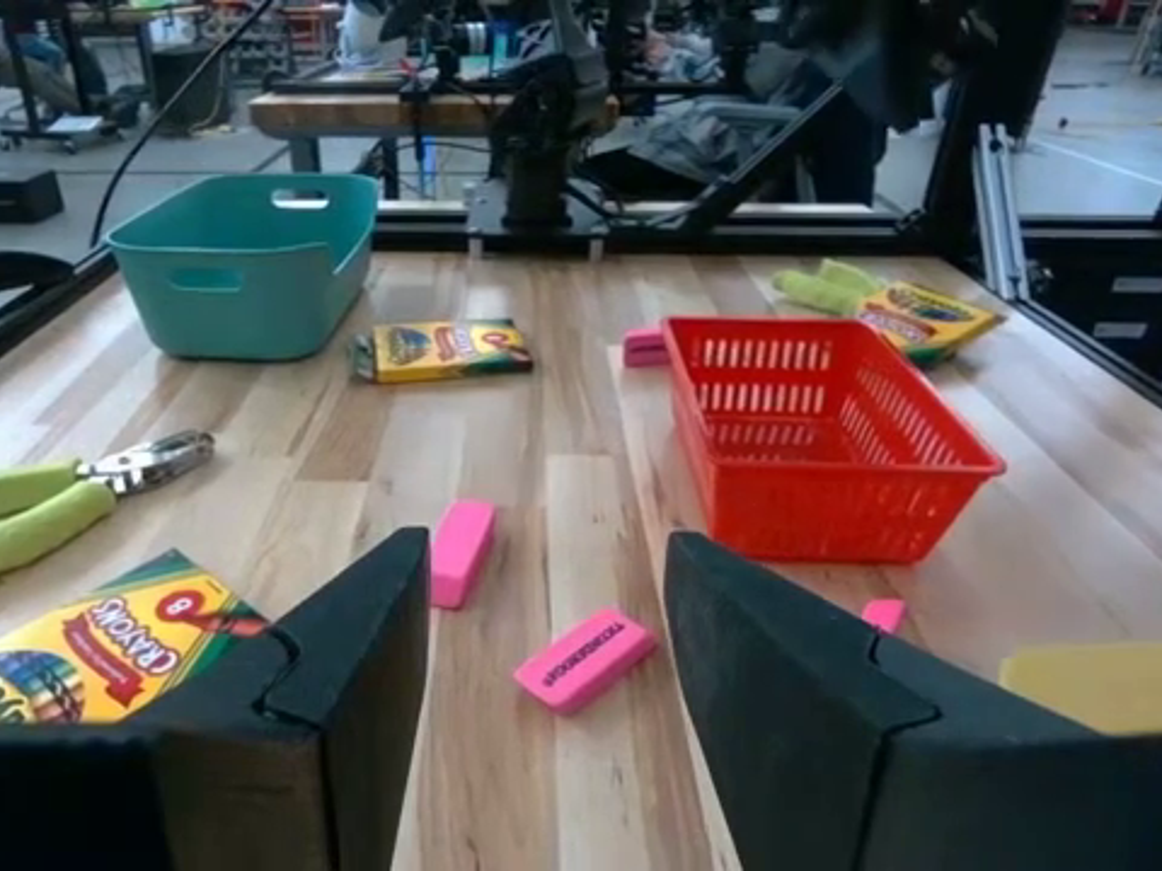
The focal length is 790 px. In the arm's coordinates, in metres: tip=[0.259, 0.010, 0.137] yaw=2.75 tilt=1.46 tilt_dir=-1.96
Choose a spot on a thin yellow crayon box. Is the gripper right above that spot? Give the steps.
Thin yellow crayon box: at (439, 349)
Where the gripper would land: below the picture
Error right in the picture ~ -0.040 m
Error up in the picture ~ 0.429 m
Picture right, in the arm's axes = (cos(yaw), sin(yaw)) = (cos(2.75), sin(2.75)) = (-0.924, 0.382)
Picture up, in the arm's axes = (-sin(yaw), cos(yaw)) = (-0.382, -0.924)
Move = error right * picture right + error up * picture up = -0.040 * (-0.924, 0.382) + 0.429 * (-0.382, -0.924) = (-0.127, -0.412) m
Target = tip + move = (0.259, 0.010) + (-0.127, -0.412) = (0.132, -0.402) m
Length of the move = sqrt((-0.127)**2 + (-0.412)**2) = 0.431 m
Lined up (within 0.02 m)? 0.431 >= 0.02, so no
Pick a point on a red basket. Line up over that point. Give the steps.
Red basket: at (838, 473)
Where the gripper would land: below the picture
Error right in the picture ~ 0.139 m
Error up in the picture ~ 0.198 m
Picture right, in the arm's axes = (cos(yaw), sin(yaw)) = (cos(2.75), sin(2.75)) = (-0.924, 0.382)
Picture up, in the arm's axes = (-sin(yaw), cos(yaw)) = (-0.382, -0.924)
Move = error right * picture right + error up * picture up = 0.139 * (-0.924, 0.382) + 0.198 * (-0.382, -0.924) = (-0.204, -0.130) m
Target = tip + move = (0.259, 0.010) + (-0.204, -0.130) = (0.055, -0.120) m
Length of the move = sqrt((-0.204)**2 + (-0.130)**2) = 0.242 m
Lined up to begin with (within 0.02 m)? 0.242 >= 0.02, so no
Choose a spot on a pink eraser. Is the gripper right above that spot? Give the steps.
Pink eraser: at (567, 673)
Where the gripper would land: below the picture
Error right in the picture ~ 0.022 m
Error up in the picture ~ 0.136 m
Picture right, in the arm's axes = (cos(yaw), sin(yaw)) = (cos(2.75), sin(2.75)) = (-0.924, 0.382)
Picture up, in the arm's axes = (-sin(yaw), cos(yaw)) = (-0.382, -0.924)
Move = error right * picture right + error up * picture up = 0.022 * (-0.924, 0.382) + 0.136 * (-0.382, -0.924) = (-0.072, -0.117) m
Target = tip + move = (0.259, 0.010) + (-0.072, -0.117) = (0.187, -0.107) m
Length of the move = sqrt((-0.072)**2 + (-0.117)**2) = 0.137 m
Lined up (within 0.02 m)? 0.137 >= 0.02, so no
